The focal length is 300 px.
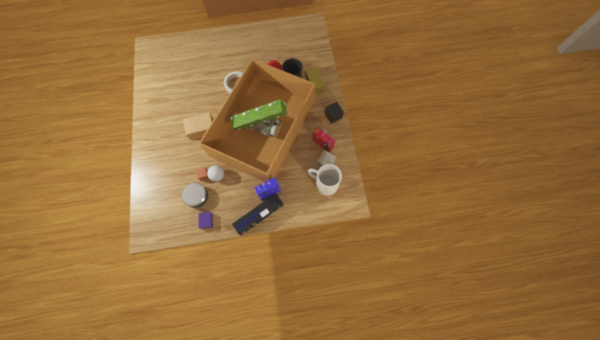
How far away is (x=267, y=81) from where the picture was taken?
120.8 cm

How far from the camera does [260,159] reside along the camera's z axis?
111.6 cm

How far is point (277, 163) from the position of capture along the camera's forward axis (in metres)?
1.04

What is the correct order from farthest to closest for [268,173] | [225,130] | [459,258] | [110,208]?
1. [110,208]
2. [459,258]
3. [225,130]
4. [268,173]

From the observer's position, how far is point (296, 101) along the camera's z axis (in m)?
1.19

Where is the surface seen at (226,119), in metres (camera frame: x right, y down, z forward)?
(-0.275, -0.188, 1.118)

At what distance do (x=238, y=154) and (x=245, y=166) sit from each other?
0.14 m

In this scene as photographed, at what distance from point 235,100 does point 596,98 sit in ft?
7.84

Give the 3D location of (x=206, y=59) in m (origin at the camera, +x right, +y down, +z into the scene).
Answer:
(-0.396, -0.468, 1.270)

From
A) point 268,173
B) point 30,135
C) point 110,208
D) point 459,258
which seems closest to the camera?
point 268,173

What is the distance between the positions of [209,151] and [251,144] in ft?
0.53

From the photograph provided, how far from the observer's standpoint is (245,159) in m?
1.12

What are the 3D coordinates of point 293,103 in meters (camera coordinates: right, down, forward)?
(-0.024, -0.265, 1.192)

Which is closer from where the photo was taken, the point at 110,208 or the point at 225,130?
the point at 225,130

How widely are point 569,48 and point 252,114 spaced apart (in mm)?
2352

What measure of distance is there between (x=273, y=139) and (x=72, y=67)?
1911mm

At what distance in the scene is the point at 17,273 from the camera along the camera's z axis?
66.34 inches

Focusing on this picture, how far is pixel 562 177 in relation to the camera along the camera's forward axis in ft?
5.98

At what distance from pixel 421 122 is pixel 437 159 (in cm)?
26.1

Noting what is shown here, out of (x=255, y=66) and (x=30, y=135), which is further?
(x=30, y=135)

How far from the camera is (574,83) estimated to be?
2035 millimetres

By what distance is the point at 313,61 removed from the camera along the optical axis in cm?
125.8

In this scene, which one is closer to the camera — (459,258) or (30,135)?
(459,258)
